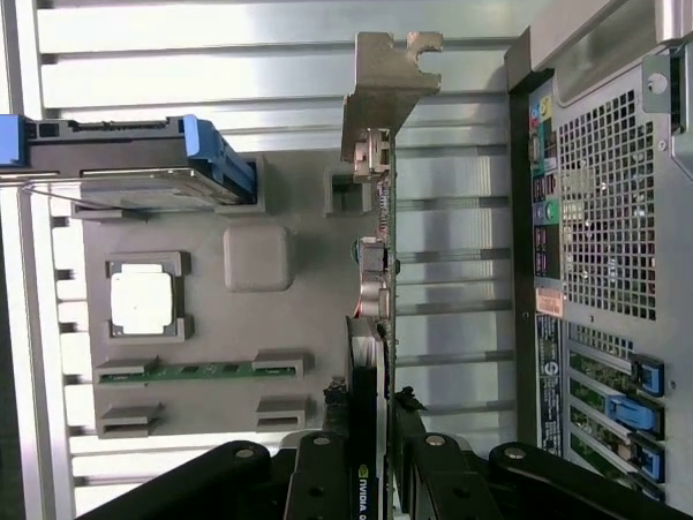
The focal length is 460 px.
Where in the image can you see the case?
(609, 216)

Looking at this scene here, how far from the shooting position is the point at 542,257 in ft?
1.051

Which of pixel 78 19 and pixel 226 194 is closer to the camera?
pixel 226 194

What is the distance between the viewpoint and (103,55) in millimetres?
340

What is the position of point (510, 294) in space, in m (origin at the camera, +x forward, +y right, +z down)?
(0.349, 0.127, 0.027)

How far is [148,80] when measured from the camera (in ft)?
1.117

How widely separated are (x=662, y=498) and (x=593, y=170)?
0.170m

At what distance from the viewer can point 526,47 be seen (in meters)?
0.300

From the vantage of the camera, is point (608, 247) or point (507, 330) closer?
point (608, 247)

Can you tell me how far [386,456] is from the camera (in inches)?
5.58

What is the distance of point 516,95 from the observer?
1.074ft

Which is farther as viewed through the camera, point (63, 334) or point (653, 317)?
point (63, 334)

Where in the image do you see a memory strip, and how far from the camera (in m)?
(200, 370), 0.325 m

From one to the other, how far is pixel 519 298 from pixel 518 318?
16 millimetres

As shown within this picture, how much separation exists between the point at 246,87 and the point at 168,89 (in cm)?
5.8

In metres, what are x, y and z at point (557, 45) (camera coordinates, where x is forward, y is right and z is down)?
(0.259, 0.121, -0.123)

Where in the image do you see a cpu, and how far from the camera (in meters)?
[144, 299], 0.320 meters

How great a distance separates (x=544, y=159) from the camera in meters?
0.310

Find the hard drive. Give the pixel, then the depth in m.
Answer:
(133, 170), 0.186 m

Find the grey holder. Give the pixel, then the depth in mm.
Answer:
[257,331], 340 mm

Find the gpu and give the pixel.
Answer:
(381, 216)

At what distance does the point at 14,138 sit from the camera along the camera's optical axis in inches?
7.11

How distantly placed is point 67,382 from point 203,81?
0.828 ft
